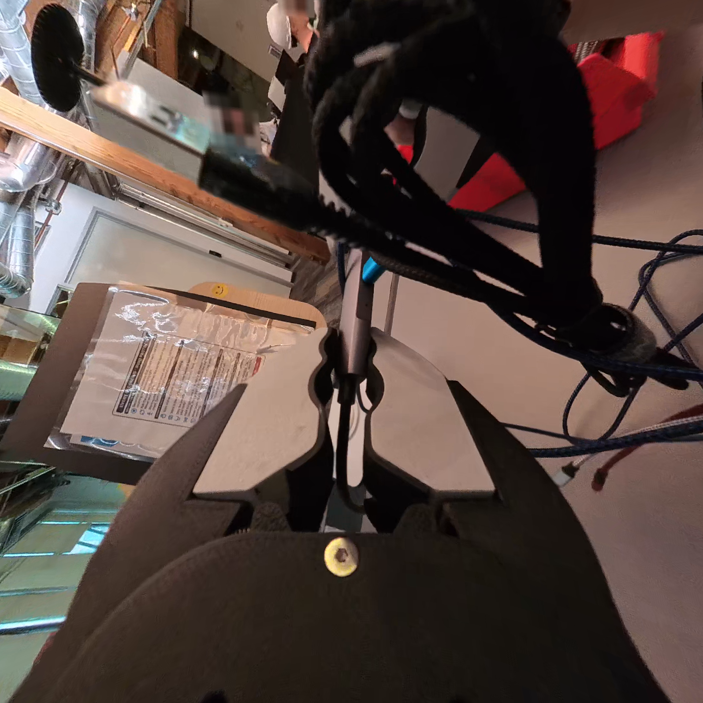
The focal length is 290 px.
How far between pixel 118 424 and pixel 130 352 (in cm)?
10.1

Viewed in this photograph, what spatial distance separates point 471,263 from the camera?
75 millimetres

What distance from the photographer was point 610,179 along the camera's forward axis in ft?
0.958

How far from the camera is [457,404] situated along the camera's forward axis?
86 mm

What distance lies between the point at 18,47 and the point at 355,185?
12.463 ft

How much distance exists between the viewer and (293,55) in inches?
95.11

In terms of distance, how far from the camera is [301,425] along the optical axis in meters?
0.079

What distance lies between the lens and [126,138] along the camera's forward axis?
332.7cm

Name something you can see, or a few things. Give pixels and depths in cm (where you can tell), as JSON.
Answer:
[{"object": "bright blue connector", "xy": [371, 270]}, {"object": "grey strap", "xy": [628, 342], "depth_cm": 8.4}, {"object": "large black connector", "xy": [258, 186], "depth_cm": 5.5}, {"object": "grey hub", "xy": [356, 334], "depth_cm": 11.2}, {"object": "table", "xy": [628, 551], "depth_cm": 21.1}, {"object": "red bin", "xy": [616, 87], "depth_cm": 24.6}]

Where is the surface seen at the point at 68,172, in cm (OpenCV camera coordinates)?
(-315.8, -200.1, 329.3)

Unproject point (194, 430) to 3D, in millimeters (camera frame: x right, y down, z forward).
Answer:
(-42, 21, 78)

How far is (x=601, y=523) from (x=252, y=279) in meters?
4.476

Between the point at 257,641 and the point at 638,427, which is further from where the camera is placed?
the point at 638,427

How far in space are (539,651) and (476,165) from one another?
6.22 inches

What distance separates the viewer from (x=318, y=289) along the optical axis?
334.1 cm

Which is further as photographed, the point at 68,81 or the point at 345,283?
the point at 68,81

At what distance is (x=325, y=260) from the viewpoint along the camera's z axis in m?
3.246

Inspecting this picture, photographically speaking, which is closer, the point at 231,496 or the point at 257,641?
the point at 257,641
